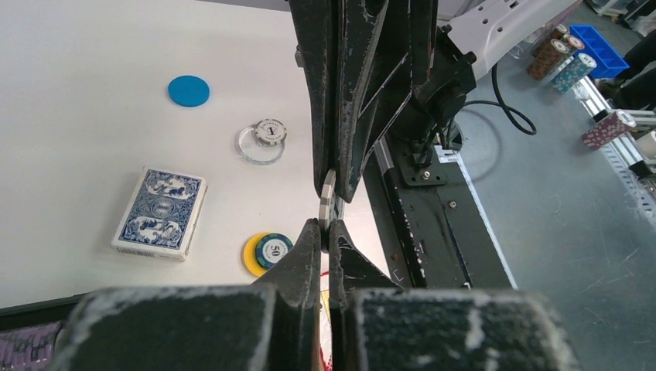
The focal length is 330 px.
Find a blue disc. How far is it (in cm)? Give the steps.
Pixel: (187, 86)
Edge pixels: (168, 90), (209, 90)
Apparent span = 209 - 168 = 41 px
Real span ≈ 5.0 cm
Depth = focal length · real span / apparent span = 330 · 5.0 / 41 = 40.2 cm
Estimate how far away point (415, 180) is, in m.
0.451
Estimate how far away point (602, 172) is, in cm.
59.3
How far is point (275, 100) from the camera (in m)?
0.466
